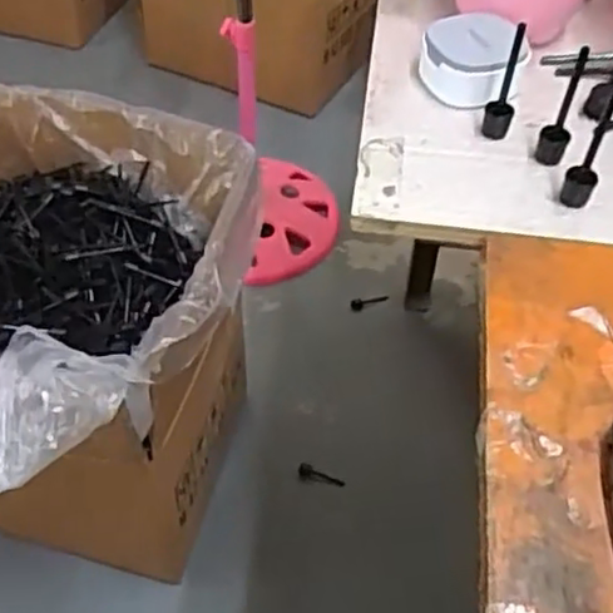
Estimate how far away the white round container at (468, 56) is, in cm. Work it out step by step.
Opposite edges: (416, 59), (509, 58)
Real span: about 5.2 cm
Apparent span = sqrt((509 - 416)^2 + (59 - 58)^2) = 93 px
Focal length: about 800 px
Depth = focal length * real span / apparent span = 800 * 5.2 / 93 = 44.7 cm
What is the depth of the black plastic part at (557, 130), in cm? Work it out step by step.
Opposite edges: (590, 48), (539, 163)
Real span: about 6.2 cm
Apparent span = sqrt((590 - 539)^2 + (163 - 48)^2) = 126 px
Depth = focal length * real span / apparent span = 800 * 6.2 / 126 = 39.4 cm
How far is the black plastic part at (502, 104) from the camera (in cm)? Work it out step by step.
Opposite edges: (518, 23), (492, 141)
Real span: about 6.2 cm
Apparent span = sqrt((518 - 492)^2 + (141 - 23)^2) = 121 px
Depth = focal length * real span / apparent span = 800 * 6.2 / 121 = 41.0 cm
